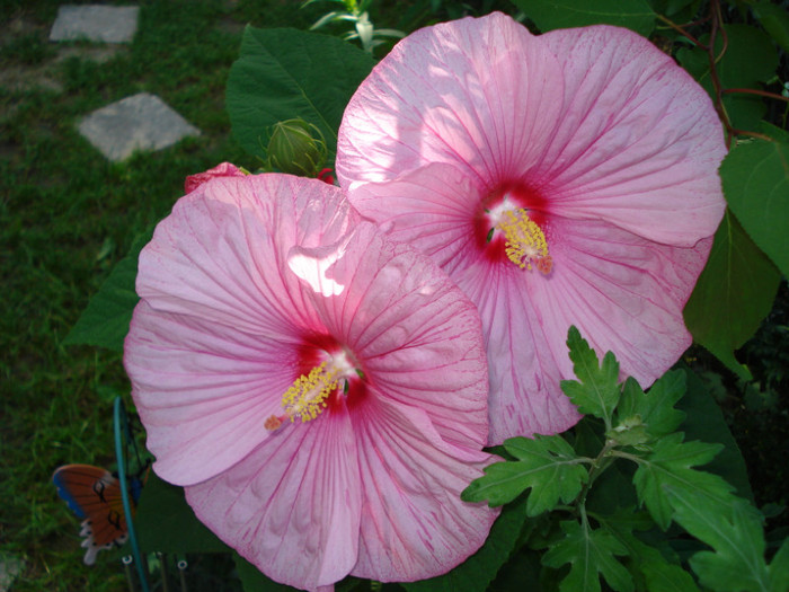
* **nearest pick (the broad green leaf near x=732, y=293, the decorative butterfly near x=105, y=493):** the broad green leaf
* **the large pink flower near x=543, y=193 range from camera:** 64 centimeters
* **measured depth of the surface at x=614, y=338:** 62 centimeters
